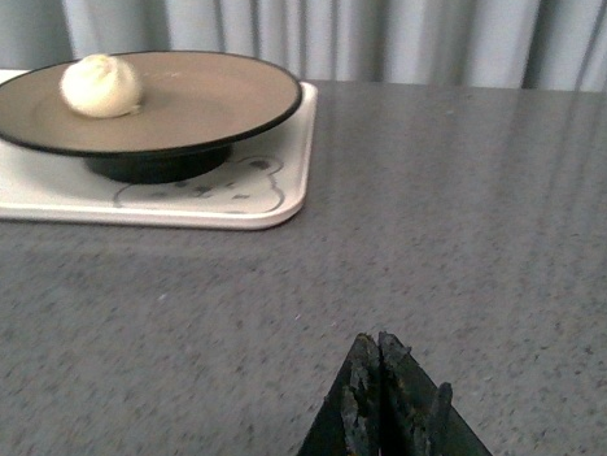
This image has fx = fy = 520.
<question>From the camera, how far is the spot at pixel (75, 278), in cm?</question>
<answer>28.4 cm</answer>
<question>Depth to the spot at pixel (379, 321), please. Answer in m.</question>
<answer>0.254 m</answer>
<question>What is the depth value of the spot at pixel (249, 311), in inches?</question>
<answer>10.3 in</answer>
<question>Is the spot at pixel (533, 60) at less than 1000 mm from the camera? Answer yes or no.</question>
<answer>yes</answer>
